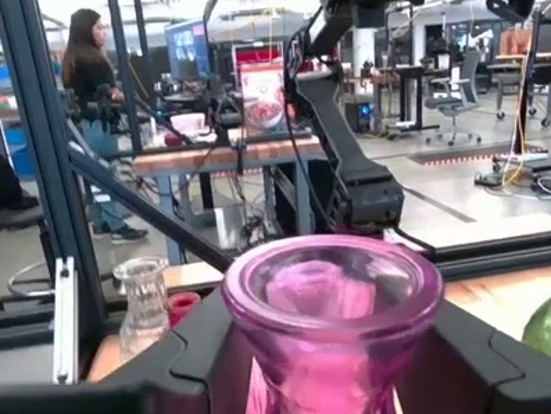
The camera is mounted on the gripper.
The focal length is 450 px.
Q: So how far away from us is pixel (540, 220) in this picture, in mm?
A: 793mm
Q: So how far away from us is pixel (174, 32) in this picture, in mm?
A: 3150mm
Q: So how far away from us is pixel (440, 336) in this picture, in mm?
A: 74mm
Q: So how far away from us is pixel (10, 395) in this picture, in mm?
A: 35mm
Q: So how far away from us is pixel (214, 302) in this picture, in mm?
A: 87mm
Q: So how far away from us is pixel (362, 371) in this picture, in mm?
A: 72mm
